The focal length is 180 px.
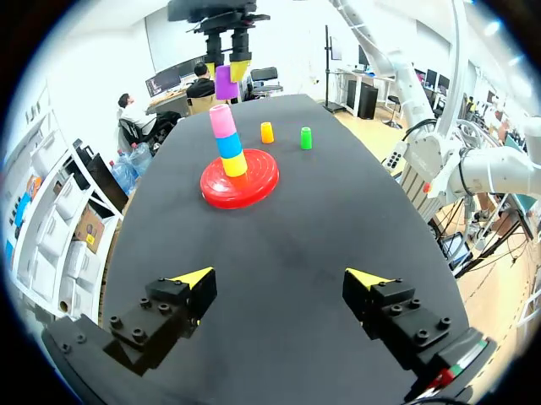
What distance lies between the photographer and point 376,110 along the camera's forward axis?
2.172 meters

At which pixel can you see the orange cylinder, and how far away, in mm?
(266, 133), 451 mm

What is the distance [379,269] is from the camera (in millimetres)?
222

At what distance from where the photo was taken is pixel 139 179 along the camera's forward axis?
1499mm

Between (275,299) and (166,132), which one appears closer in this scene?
(275,299)

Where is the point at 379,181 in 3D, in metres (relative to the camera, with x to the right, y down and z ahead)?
(0.217, -0.053, 0.340)

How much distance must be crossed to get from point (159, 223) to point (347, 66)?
2959mm

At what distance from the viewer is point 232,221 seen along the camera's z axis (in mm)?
307

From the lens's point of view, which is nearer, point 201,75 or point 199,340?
point 199,340

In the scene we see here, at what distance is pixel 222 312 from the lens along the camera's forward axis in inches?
8.04

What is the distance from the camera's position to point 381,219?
27.8 cm

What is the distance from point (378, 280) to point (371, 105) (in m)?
2.360

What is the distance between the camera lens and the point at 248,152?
40.8cm

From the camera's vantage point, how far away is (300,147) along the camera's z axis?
0.444 metres

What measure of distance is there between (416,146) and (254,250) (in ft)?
1.792

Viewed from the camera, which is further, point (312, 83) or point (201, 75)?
point (312, 83)

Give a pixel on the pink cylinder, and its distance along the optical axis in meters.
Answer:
[223, 121], 0.267 meters

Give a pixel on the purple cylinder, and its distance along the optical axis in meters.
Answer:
(225, 83), 0.203 meters

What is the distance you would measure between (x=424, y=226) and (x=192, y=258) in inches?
16.75

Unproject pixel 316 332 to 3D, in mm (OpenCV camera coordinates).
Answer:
(47, 159, 179)
